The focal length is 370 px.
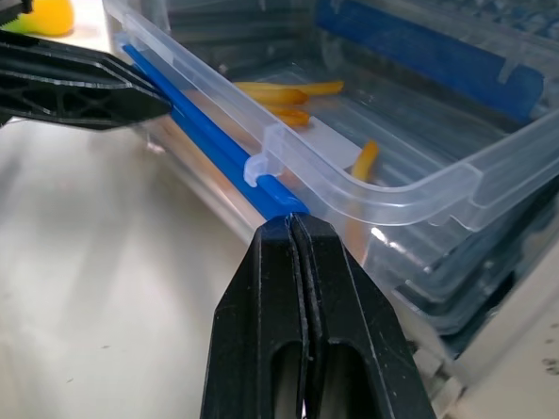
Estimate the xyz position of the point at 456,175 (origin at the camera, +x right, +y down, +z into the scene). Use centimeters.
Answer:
(4.2, -0.8, 8.9)

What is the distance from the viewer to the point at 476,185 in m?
0.09

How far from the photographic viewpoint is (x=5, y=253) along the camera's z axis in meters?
0.20

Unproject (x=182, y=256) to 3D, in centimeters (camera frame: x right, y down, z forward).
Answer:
(-5.5, 2.7, 21.1)

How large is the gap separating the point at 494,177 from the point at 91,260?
197 mm

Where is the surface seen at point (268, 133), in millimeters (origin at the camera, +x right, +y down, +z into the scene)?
(-3, -21, 102)

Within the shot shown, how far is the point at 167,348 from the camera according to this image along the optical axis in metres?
0.17

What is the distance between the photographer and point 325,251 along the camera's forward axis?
0.235ft

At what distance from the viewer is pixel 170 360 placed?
0.533 ft

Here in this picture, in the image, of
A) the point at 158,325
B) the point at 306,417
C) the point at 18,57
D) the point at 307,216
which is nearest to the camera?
the point at 306,417

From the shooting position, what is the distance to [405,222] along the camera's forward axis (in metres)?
0.09

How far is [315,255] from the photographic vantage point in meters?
0.07

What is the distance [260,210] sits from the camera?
0.352 feet

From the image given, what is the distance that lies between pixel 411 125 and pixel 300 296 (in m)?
0.20

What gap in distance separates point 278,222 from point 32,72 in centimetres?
10.3

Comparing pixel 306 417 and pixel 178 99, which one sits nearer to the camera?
pixel 306 417

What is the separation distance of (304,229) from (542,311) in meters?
0.07

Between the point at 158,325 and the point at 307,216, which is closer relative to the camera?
the point at 307,216

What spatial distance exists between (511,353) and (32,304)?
203mm

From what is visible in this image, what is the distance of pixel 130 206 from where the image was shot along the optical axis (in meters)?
0.24

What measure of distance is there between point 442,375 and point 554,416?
29mm

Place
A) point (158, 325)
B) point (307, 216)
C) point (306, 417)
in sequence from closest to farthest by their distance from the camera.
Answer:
1. point (306, 417)
2. point (307, 216)
3. point (158, 325)

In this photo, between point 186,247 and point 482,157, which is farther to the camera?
point 186,247
